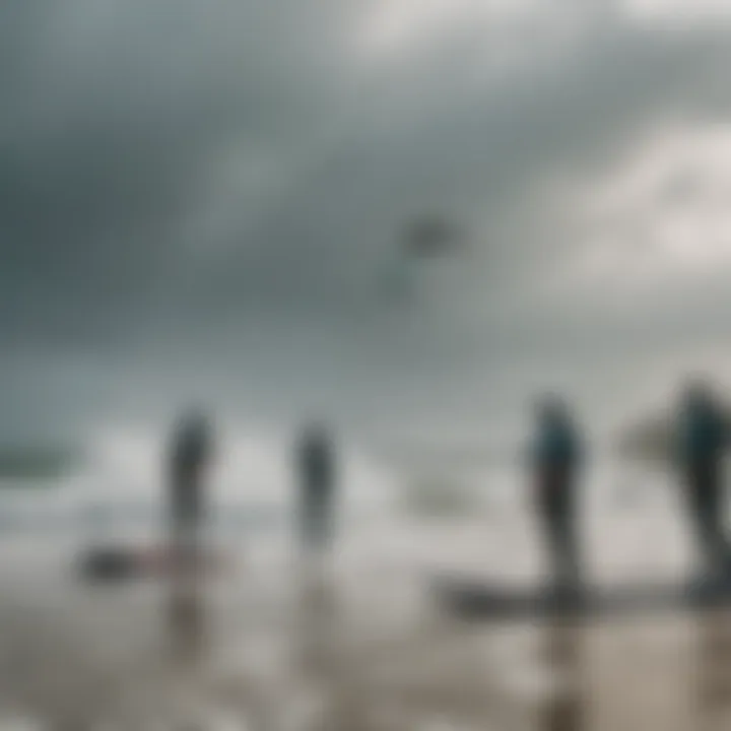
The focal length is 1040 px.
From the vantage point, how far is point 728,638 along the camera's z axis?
29.1 ft

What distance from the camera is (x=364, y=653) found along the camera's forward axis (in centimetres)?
843

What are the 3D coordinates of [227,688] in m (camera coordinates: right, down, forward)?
(-0.91, 2.14, 6.91)

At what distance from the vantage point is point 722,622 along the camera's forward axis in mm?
9812

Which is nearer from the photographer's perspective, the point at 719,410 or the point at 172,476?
the point at 719,410

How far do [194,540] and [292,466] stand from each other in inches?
229

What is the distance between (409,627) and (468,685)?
3.06 m

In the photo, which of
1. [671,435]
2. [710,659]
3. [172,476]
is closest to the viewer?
[710,659]

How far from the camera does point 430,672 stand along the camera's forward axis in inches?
294

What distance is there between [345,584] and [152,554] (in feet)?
15.9

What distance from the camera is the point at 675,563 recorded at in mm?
15383

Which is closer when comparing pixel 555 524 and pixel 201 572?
pixel 555 524

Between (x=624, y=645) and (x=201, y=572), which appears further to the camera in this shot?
(x=201, y=572)

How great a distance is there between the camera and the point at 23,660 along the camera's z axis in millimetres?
8172

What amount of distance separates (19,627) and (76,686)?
3.25 m

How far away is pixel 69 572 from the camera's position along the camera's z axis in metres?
16.7

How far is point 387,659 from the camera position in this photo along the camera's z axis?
8.08m

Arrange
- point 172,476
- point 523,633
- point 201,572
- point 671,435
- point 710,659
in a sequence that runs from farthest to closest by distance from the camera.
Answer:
point 671,435 > point 172,476 > point 201,572 > point 523,633 > point 710,659

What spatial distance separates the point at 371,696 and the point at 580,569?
25.2 ft

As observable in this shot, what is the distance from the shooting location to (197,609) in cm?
1162

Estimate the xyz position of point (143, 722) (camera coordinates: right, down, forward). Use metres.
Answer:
(-1.26, 2.02, 5.91)

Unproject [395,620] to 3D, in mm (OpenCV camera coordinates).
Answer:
(301, 2567, 10500)

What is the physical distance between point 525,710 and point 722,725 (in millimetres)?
1137
